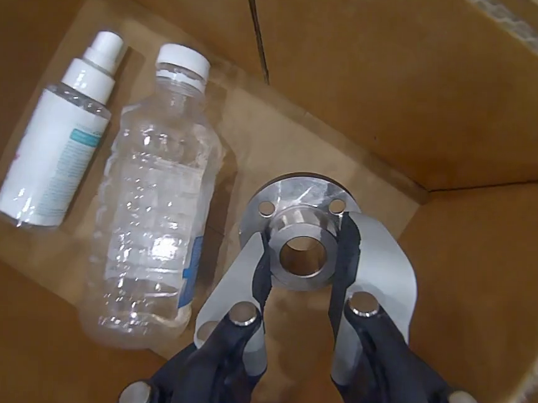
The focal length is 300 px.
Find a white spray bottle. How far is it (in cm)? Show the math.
Location: (60, 152)
Opposite edges: (22, 225), (110, 31)
Apparent span = sqrt((110 - 22)^2 + (225 - 31)^2) = 213 px
Real span ≈ 13.5 cm
Depth = focal length * real span / apparent span = 300 * 13.5 / 213 = 19.0 cm
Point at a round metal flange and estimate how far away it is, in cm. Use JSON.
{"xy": [298, 227], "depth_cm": 12.5}
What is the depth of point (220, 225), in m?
0.221
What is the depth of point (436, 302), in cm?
14.1
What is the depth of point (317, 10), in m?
0.103
